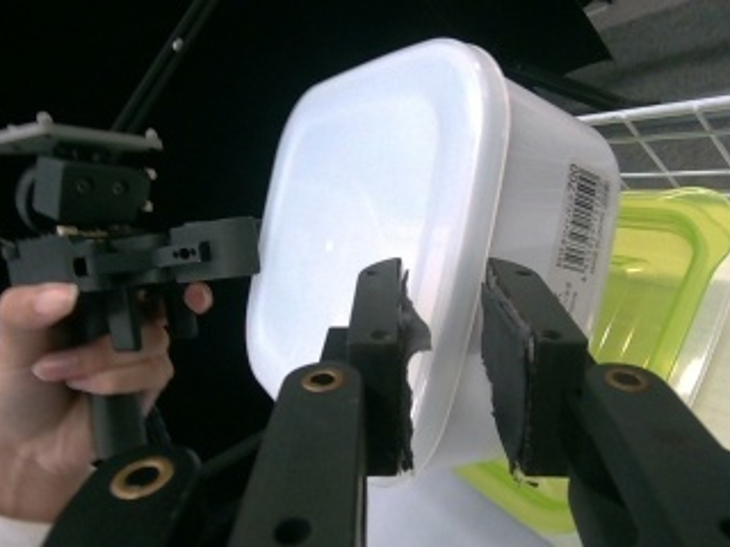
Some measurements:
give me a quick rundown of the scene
A black gripper has its two jaws at the edge of a white lidded plastic container. A hand on the left holds another black gripper-like device, and there's a white wire rack with green plastic on the right. The background is mostly black, with some grey at the top right.

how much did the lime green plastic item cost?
Can't tell from the photo.

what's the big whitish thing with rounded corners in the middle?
It's a plastic storage container with a lid on.

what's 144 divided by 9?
16

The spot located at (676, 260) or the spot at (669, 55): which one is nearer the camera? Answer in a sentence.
In the comparison between the spot located at (676, 260) and the spot at (669, 55), the closer to the camera is the spot located at (676, 260).

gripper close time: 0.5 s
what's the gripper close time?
0.5 s

